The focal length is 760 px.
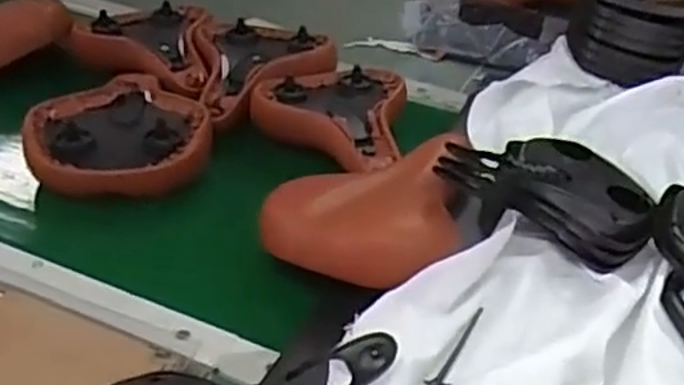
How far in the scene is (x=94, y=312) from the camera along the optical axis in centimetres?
66.9

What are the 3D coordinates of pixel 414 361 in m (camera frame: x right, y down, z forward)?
(0.056, 0.131, 0.586)

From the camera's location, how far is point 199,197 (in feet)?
2.931

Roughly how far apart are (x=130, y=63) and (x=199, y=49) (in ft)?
0.298

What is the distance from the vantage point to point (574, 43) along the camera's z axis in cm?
112.6

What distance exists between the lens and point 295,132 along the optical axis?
2.917 feet

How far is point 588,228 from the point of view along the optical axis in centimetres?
68.7

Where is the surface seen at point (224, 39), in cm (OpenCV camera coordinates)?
(-16.2, -21.3, 106.4)

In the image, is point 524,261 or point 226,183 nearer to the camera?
point 524,261

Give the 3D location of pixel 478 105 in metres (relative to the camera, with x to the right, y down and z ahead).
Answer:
(0.171, -0.109, 0.946)

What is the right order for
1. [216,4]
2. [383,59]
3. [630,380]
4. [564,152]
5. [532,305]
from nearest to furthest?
[630,380] → [532,305] → [564,152] → [383,59] → [216,4]

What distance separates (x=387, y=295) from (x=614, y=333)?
18.7 cm

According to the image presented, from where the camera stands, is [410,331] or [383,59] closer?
[410,331]

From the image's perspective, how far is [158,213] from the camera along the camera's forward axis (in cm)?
87.5

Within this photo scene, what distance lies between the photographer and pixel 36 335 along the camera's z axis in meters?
0.637

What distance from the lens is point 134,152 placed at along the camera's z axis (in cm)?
83.6

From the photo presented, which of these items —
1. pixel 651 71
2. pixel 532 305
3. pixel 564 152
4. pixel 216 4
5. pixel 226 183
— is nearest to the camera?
pixel 532 305

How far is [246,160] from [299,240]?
0.887 feet

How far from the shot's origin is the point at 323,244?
0.663 m

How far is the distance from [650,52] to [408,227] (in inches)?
24.81

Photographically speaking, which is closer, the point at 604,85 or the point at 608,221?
the point at 608,221

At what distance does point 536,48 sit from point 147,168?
0.639m

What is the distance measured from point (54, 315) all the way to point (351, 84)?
1.555 feet
